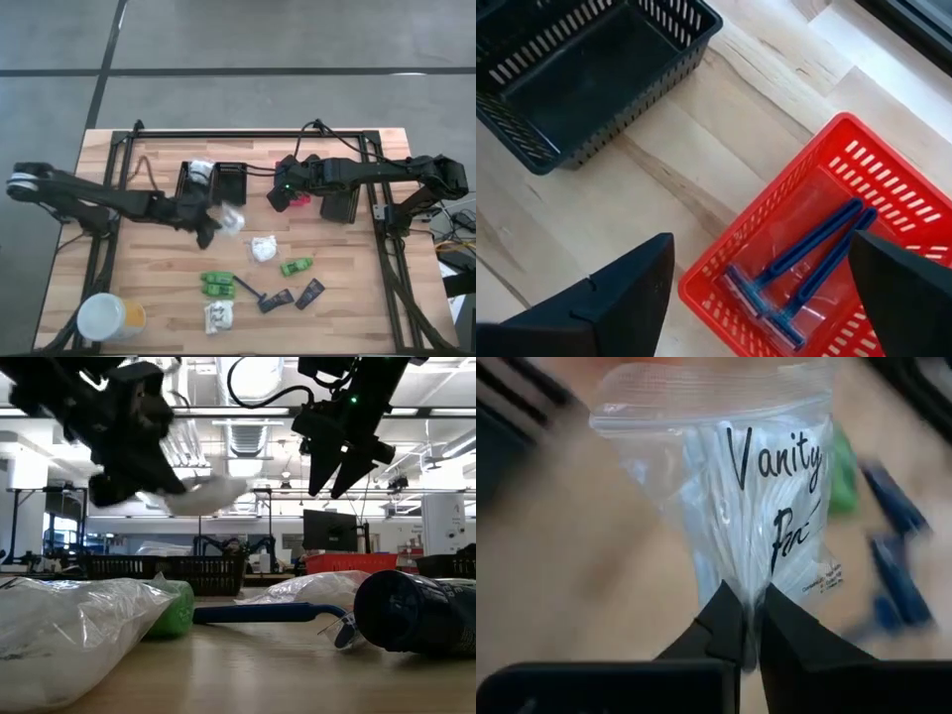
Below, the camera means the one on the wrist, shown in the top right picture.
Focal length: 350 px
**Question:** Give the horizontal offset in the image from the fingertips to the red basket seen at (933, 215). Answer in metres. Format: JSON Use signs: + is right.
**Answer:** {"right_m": 0.116}

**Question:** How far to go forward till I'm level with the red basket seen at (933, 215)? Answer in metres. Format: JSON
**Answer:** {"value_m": 0.110}

